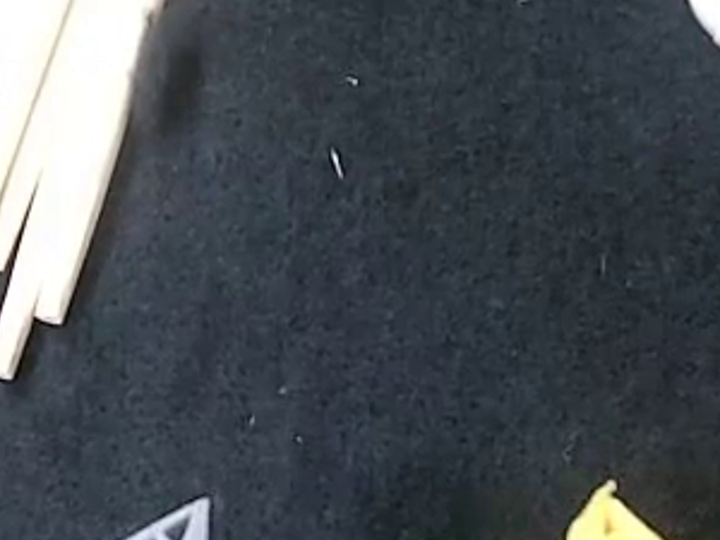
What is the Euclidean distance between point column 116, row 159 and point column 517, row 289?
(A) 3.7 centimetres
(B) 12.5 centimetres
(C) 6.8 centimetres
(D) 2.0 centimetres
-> (C) 6.8 centimetres
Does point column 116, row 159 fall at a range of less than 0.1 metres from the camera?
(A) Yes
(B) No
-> (B) No
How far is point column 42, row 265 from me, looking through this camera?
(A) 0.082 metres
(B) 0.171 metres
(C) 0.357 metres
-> (B) 0.171 metres
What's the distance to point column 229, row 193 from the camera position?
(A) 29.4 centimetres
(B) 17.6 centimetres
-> (B) 17.6 centimetres
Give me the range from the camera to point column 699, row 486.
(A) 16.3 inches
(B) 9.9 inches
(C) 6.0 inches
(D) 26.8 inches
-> (C) 6.0 inches
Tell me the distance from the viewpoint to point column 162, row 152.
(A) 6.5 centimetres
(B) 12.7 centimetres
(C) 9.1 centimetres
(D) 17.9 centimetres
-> (D) 17.9 centimetres
